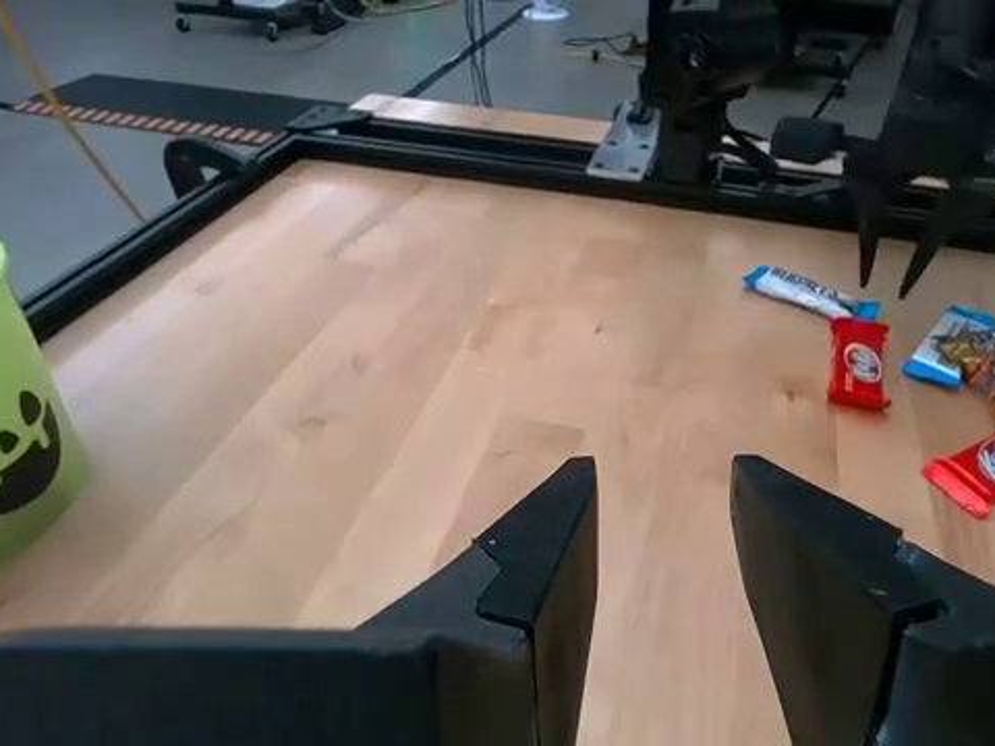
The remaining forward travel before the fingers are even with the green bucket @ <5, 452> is 159 millimeters.
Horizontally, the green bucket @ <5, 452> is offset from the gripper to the left.
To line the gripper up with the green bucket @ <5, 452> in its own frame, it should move 265 millimeters left and 72 millimeters down.
